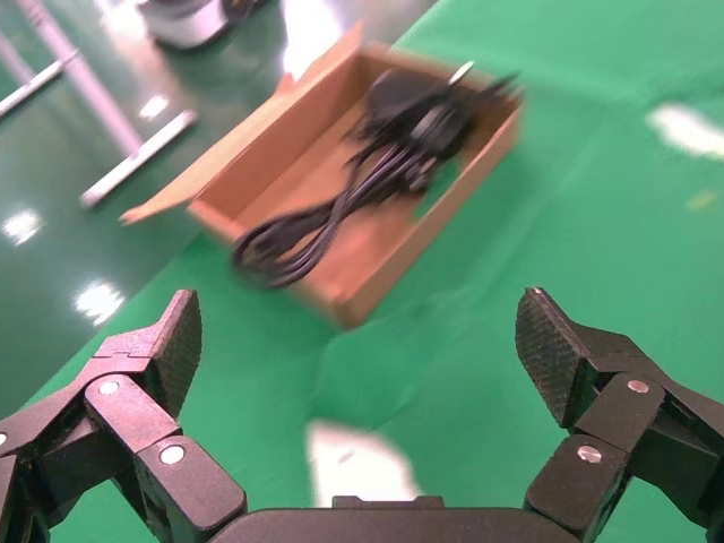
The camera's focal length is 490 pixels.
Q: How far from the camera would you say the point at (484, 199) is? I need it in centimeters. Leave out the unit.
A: 42.9
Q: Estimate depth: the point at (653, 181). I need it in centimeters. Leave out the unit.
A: 41.1
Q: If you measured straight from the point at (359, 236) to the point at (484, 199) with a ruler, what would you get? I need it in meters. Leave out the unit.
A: 0.112
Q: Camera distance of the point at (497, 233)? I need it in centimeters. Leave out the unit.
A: 40.9
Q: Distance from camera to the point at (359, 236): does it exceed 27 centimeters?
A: Yep.
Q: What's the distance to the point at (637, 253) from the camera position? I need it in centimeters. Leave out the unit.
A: 38.0
